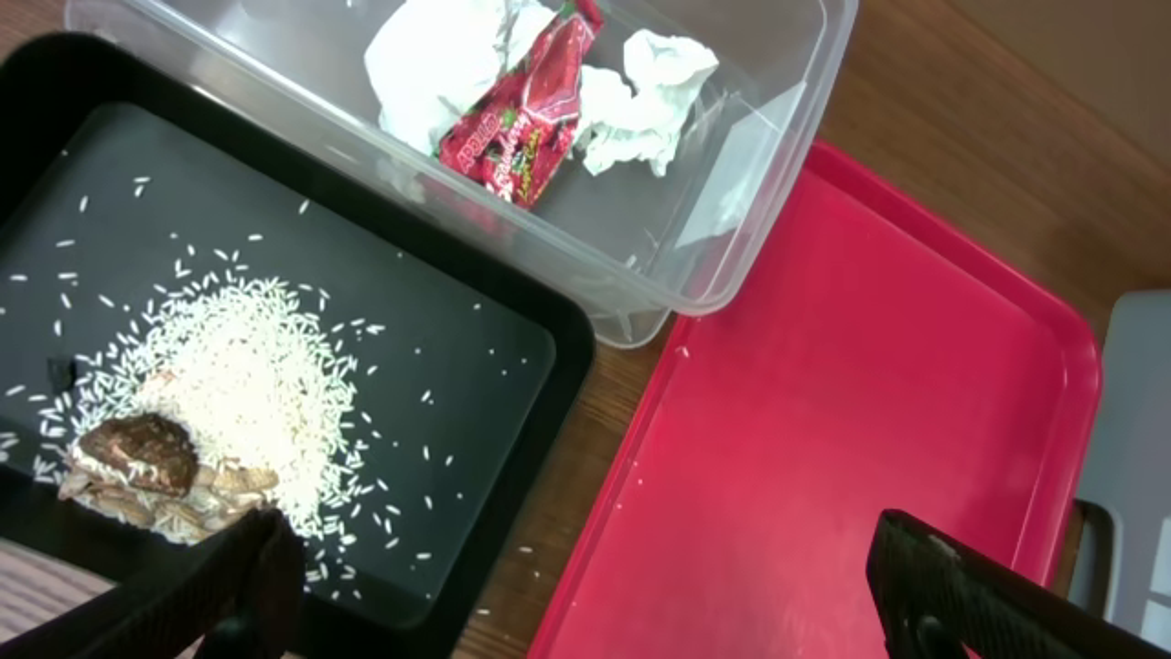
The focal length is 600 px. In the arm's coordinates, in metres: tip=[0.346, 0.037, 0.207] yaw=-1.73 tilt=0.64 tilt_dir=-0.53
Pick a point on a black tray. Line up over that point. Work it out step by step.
Black tray: pixel (460, 403)
Going straight down, the gripper lands at: (475, 450)
Offset right in the image ≈ -0.009 m
Offset up in the image ≈ 0.024 m
Image right, in the arm's axes = (cos(yaw), sin(yaw)) = (cos(-1.73), sin(-1.73)) = (-0.159, -0.987)
Image up, in the arm's axes = (-sin(yaw), cos(yaw)) = (0.987, -0.159)
Move = offset right · image right + offset up · image up = -0.009 · (-0.159, -0.987) + 0.024 · (0.987, -0.159) = (0.025, 0.005) m
New position = tip + move = (0.346, 0.037) + (0.025, 0.005) = (0.371, 0.042) m
Distance to move = √(0.025² + 0.005²) = 0.025 m
Lined up before the move (within 0.02 m)? 0.025 ≥ 0.02, so no
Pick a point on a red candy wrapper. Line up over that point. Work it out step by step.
Red candy wrapper: pixel (533, 118)
Going straight down, the gripper lands at: (475, 450)
Offset right in the image ≈ 0.022 m
Offset up in the image ≈ 0.169 m
Image right, in the arm's axes = (cos(yaw), sin(yaw)) = (cos(-1.73), sin(-1.73)) = (-0.159, -0.987)
Image up, in the arm's axes = (-sin(yaw), cos(yaw)) = (0.987, -0.159)
Move = offset right · image right + offset up · image up = 0.022 · (-0.159, -0.987) + 0.169 · (0.987, -0.159) = (0.163, -0.049) m
New position = tip + move = (0.346, 0.037) + (0.163, -0.049) = (0.509, -0.012) m
Distance to move = √(0.163² + (-0.049)²) = 0.170 m
Lined up before the move (within 0.02 m)? 0.170 ≥ 0.02, so no
